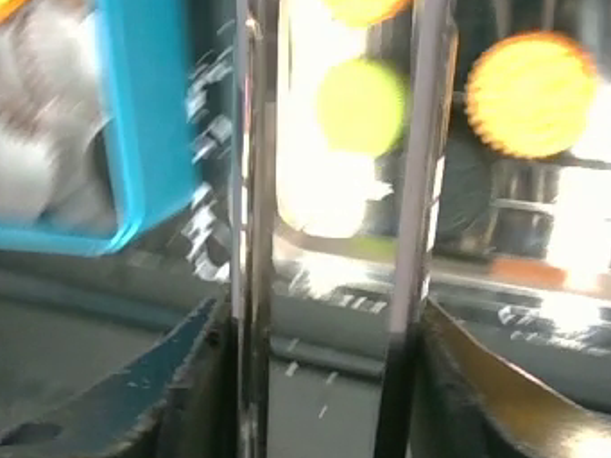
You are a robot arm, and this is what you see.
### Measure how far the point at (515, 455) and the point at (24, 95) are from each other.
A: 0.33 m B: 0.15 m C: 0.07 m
A

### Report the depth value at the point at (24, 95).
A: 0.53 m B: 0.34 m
B

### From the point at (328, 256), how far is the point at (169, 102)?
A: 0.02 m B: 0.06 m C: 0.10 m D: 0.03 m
C

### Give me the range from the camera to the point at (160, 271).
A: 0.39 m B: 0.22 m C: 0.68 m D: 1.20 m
A

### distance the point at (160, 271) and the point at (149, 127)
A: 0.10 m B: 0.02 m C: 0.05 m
A

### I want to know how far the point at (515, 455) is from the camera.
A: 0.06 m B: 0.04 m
A

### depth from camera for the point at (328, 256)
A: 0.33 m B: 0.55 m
A

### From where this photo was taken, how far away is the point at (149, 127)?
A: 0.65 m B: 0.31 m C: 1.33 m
B

